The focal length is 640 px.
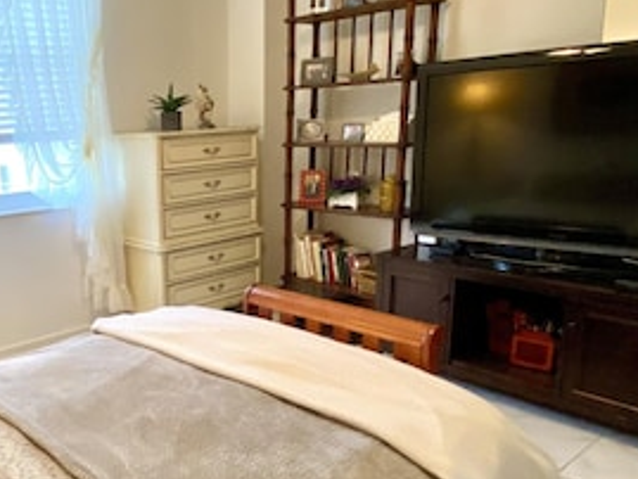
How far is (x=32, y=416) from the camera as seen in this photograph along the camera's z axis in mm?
1489

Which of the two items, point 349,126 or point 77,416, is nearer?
point 77,416

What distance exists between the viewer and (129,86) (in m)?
3.57

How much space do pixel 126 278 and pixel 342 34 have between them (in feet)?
6.08

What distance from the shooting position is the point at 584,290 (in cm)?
283

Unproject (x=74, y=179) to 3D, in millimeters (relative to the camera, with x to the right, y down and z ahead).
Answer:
(-1325, -331, 3295)

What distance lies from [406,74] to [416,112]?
0.19 metres

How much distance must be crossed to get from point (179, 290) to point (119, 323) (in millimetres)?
1372

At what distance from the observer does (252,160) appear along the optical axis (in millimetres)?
3888

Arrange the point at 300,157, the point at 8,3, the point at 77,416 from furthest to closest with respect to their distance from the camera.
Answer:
the point at 300,157
the point at 8,3
the point at 77,416

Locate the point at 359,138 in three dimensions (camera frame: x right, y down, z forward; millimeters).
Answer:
(159, -519, 3590)

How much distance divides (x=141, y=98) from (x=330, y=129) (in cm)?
109

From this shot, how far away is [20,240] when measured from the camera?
3.15m

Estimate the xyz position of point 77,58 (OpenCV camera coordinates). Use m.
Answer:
(-1.27, -0.95, 3.21)

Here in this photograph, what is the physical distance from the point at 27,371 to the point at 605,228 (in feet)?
7.61

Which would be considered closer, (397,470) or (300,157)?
(397,470)

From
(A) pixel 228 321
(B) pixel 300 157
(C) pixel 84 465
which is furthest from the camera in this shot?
(B) pixel 300 157

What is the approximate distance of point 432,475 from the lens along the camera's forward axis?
4.82ft

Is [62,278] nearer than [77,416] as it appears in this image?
No

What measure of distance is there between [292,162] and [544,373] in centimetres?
172

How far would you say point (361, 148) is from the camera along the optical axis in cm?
380

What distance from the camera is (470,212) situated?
3264 mm

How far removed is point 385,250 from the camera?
3772 mm
